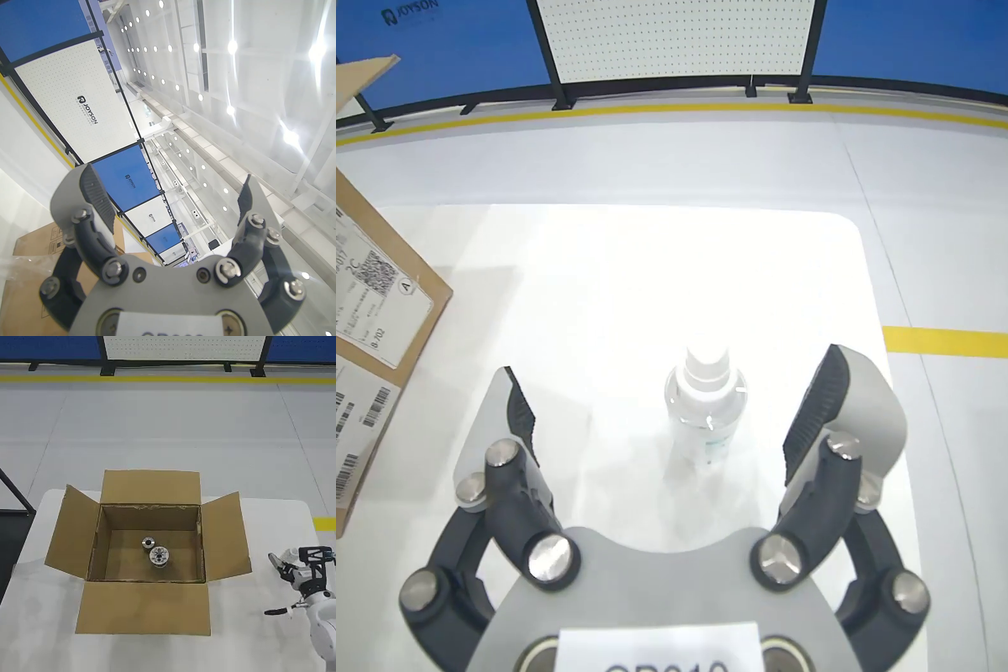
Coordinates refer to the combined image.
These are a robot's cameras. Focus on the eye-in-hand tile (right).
Please identify which of the spray bottle at (701, 415) and the spot at pixel (876, 522) is nearest the camera.
=> The spot at pixel (876, 522)
Say the depth of the spot at pixel (966, 323).
=> 3.1 feet
Is it more than 2 feet from the camera to the spot at pixel (969, 192)? Yes or no?
=> Yes
Tell me the distance between the camera and the spot at pixel (967, 177).
=> 4.3 feet
